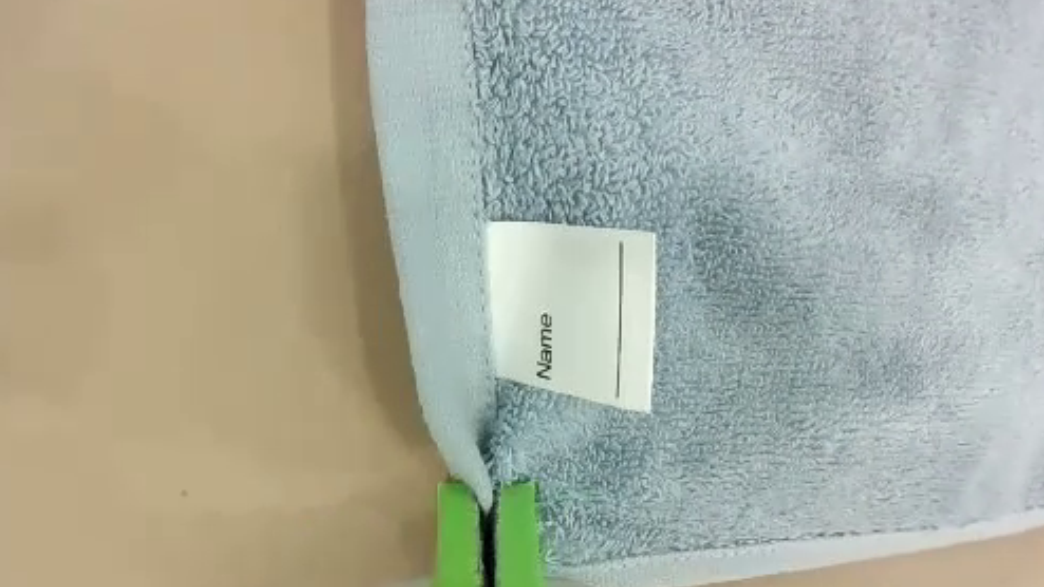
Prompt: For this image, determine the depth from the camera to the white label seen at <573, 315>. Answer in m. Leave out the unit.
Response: 0.14

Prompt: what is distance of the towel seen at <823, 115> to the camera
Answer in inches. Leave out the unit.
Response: 5

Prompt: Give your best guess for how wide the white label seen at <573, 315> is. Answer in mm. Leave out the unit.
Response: 31

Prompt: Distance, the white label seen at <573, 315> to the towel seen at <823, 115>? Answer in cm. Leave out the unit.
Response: 6

